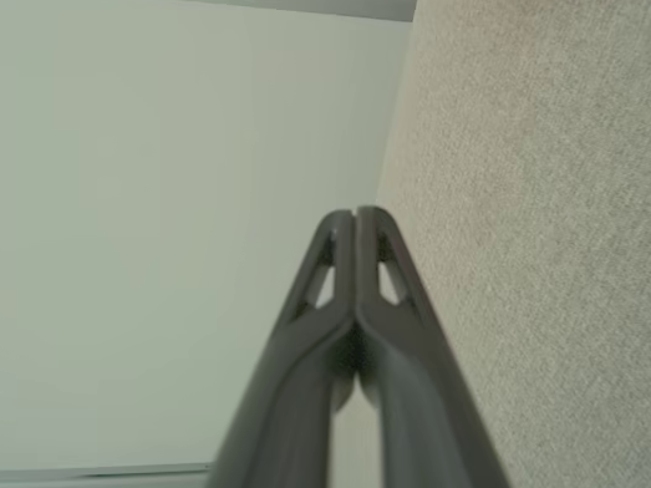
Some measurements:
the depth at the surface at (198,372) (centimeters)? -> 117.2 cm
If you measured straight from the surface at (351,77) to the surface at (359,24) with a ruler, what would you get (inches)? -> 3.1 in
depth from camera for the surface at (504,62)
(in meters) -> 0.277 m
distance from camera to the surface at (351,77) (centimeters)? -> 86.2 cm
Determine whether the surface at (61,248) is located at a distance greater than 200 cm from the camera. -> no
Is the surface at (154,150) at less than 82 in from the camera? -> yes
